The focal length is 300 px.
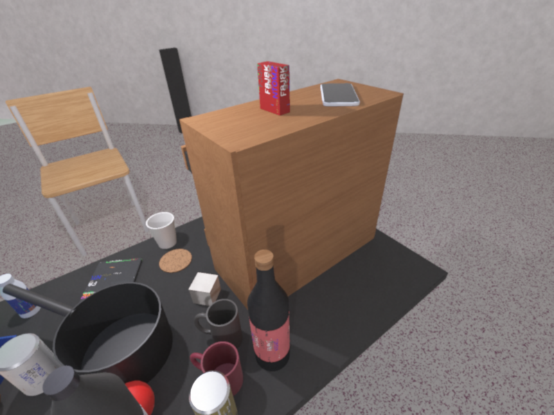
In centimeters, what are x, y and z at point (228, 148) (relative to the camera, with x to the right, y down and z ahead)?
(-7.8, -9.6, 48.3)

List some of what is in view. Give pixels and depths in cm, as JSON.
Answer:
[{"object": "cup", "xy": [164, 233], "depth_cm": 89.5}, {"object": "cube", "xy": [205, 289], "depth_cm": 73.6}, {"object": "pot", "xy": [109, 330], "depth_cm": 71.1}, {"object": "phone", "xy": [338, 95], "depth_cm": 66.9}]

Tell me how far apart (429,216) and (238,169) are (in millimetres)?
1873

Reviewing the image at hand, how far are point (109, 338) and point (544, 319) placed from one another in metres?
1.772

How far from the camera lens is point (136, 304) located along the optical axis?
727 millimetres

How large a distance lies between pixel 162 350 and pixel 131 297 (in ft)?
0.523

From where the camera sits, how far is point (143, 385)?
1.823 feet

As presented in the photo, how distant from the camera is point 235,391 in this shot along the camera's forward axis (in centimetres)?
58.8

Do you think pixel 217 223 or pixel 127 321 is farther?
pixel 127 321

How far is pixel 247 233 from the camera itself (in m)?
0.572

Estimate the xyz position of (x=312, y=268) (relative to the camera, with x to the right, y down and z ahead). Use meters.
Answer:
(0.094, 0.160, 0.788)

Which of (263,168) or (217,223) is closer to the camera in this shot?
(263,168)

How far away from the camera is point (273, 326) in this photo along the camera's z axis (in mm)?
530

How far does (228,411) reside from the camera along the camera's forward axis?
498 millimetres

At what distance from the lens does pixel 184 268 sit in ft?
2.842

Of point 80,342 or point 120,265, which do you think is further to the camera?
point 120,265

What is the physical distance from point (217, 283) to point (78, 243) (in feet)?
4.703

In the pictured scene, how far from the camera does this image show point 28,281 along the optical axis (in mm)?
1687
